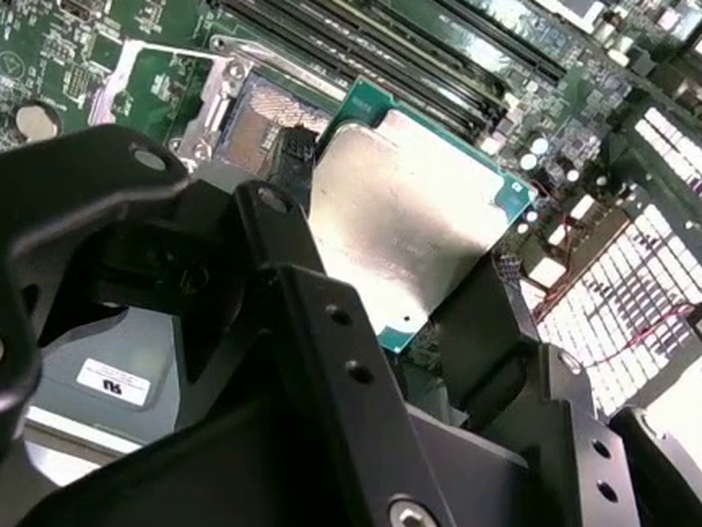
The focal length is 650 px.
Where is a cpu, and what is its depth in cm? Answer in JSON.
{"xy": [400, 230], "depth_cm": 15.0}
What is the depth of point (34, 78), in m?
0.31
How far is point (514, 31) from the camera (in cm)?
29.5
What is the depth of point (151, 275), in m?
0.11
